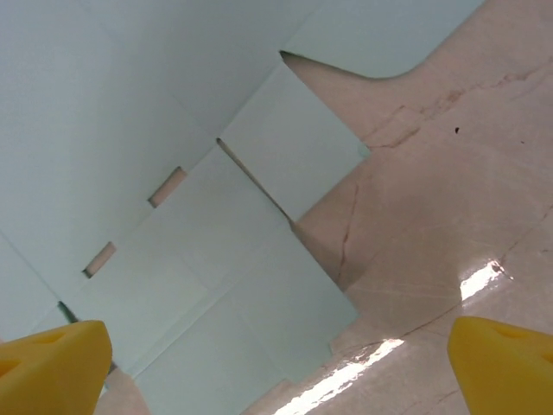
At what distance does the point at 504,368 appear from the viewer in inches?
2.83

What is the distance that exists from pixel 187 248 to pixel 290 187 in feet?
0.161

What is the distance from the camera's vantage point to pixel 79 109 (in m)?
0.143

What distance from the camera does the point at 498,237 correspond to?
0.383 ft

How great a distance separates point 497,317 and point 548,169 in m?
0.054

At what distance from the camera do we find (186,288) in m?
0.140

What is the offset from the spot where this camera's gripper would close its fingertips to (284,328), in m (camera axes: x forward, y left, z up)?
(0.041, -0.003, -0.012)

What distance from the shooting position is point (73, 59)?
0.142 m

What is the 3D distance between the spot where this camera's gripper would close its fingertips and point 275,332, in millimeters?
44

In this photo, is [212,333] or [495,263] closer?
[495,263]

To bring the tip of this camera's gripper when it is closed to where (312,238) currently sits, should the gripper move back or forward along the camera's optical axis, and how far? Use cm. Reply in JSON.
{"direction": "forward", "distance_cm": 3.6}

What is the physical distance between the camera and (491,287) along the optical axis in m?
0.118

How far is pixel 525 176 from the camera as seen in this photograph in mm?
114

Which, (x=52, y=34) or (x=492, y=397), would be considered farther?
(x=52, y=34)

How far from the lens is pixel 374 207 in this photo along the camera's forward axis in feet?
0.406

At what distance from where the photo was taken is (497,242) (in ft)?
0.384

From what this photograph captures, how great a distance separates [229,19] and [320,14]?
0.113 feet

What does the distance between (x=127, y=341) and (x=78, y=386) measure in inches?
2.79

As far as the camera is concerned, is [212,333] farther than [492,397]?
Yes

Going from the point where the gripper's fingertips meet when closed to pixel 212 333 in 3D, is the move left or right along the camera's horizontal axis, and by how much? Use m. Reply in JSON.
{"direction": "left", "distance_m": 0.026}

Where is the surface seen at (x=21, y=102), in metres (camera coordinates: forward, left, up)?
(0.148, 0.111, 0.047)

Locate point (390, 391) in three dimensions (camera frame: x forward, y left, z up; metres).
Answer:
(0.128, -0.045, -0.069)

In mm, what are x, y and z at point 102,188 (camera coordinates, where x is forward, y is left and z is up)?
(144, 73, 8)

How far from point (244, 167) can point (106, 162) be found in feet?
0.199

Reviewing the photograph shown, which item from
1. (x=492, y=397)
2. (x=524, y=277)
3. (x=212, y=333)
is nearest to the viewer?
(x=492, y=397)

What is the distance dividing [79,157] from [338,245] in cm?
11.4

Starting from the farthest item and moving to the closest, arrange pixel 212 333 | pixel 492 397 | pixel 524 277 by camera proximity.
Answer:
pixel 212 333 > pixel 524 277 > pixel 492 397
